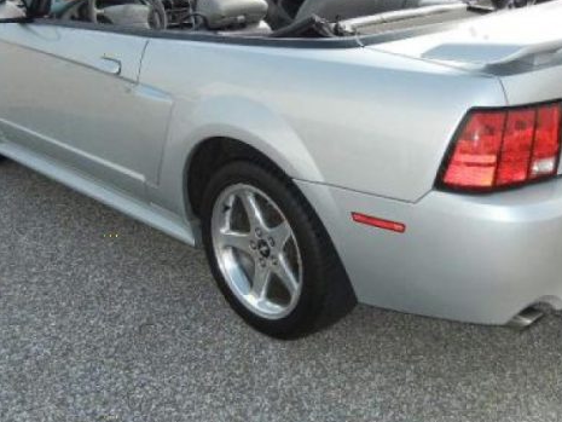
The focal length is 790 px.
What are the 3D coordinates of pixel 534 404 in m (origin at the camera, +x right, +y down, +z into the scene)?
(0.83, 0.63, 2.54)

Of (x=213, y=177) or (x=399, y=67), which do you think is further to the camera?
(x=213, y=177)

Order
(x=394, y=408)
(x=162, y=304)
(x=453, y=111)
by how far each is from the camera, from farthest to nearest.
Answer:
1. (x=162, y=304)
2. (x=394, y=408)
3. (x=453, y=111)

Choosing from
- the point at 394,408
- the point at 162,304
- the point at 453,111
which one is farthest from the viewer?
the point at 162,304

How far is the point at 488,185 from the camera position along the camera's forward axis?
221cm

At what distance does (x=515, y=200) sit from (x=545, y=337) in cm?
91

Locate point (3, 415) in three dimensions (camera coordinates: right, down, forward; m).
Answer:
(-0.88, 0.65, 2.64)

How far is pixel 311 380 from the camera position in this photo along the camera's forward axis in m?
2.74

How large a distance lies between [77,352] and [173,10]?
195 centimetres

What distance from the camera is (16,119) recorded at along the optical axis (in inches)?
162

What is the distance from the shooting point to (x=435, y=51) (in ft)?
7.72

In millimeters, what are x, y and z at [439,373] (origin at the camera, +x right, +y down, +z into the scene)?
(552, 564, 2737)

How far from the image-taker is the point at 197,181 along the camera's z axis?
3.09m

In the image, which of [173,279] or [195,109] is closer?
[195,109]

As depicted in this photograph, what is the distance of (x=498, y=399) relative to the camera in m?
2.58

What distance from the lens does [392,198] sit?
7.58ft

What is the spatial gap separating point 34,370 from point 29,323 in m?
0.35

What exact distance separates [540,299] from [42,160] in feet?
8.79

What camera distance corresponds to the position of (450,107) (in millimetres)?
2180

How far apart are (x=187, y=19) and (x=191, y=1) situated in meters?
0.17

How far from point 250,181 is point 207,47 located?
54 centimetres

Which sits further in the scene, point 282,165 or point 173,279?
point 173,279

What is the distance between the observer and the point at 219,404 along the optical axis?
2642 millimetres
